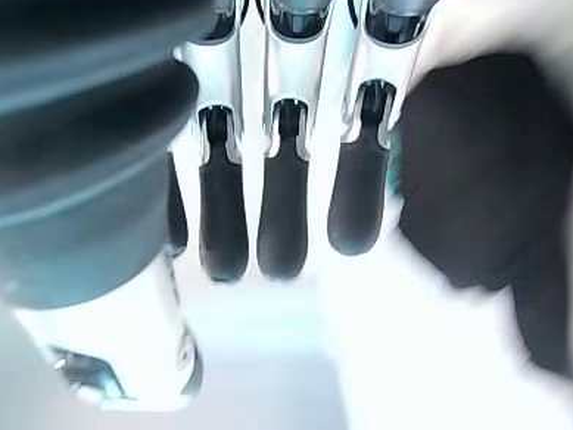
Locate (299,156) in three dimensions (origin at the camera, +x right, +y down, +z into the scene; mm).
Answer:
(4, -19, 149)

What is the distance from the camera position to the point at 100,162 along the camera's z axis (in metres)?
0.060

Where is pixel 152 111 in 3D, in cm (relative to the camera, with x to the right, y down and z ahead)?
(-2.0, -1.6, 6.6)

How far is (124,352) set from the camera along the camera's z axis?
89 mm

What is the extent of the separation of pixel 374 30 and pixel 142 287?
3.35 inches

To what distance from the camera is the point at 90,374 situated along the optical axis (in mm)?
90

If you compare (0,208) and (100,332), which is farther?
(100,332)

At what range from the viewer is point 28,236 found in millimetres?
64

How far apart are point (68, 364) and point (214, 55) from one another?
85mm

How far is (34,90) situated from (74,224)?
0.075 ft

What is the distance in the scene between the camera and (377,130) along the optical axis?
0.443 feet

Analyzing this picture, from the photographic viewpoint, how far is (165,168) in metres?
0.077

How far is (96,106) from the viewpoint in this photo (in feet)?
0.197

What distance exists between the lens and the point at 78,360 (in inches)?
3.41

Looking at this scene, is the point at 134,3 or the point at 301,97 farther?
the point at 301,97

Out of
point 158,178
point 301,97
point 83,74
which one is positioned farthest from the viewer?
point 301,97

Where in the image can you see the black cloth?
(486,180)
